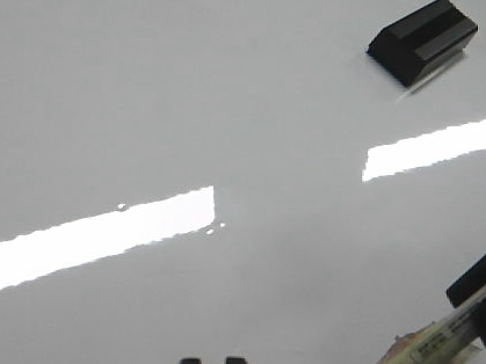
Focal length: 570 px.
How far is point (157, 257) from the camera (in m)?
0.320
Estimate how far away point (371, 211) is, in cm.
40.1
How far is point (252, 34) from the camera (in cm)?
46.3
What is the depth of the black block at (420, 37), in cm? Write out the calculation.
Real span ~ 5.2 cm
Edges: (404, 17), (441, 63)
Apparent span = sqrt((441 - 404)**2 + (63 - 17)**2) = 59 px
Distance = focal length * real span / apparent span = 570 * 5.2 / 59 = 50.2 cm
